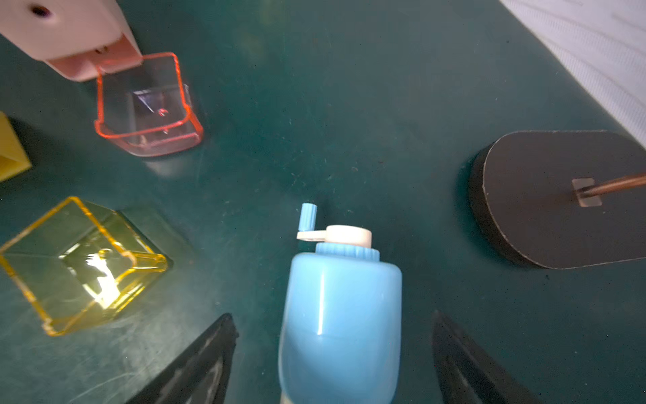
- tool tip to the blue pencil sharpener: 0.007 m
